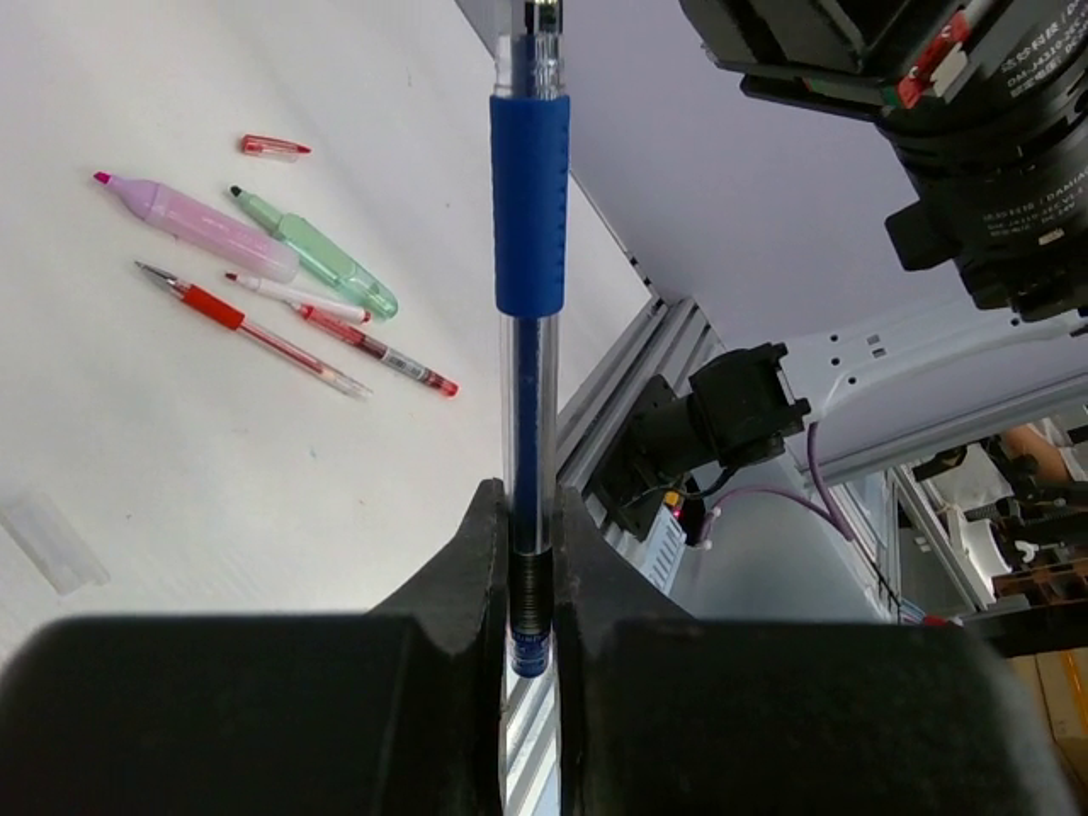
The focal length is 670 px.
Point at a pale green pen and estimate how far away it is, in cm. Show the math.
Position in the image: (318, 255)
Opposite edges: (233, 186), (391, 316)
Size in the image = sqrt((391 - 233)^2 + (316 - 186)^2) = 205 px
True size: about 11.6 cm
Depth = focal length * true size / size in the image = 670 * 11.6 / 205 = 37.9 cm
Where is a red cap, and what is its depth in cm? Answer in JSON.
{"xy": [274, 148], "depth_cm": 41.3}
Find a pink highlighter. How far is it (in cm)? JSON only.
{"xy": [196, 211], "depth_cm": 34.5}
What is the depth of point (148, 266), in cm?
32.2
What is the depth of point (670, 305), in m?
0.860
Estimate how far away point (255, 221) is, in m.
0.384
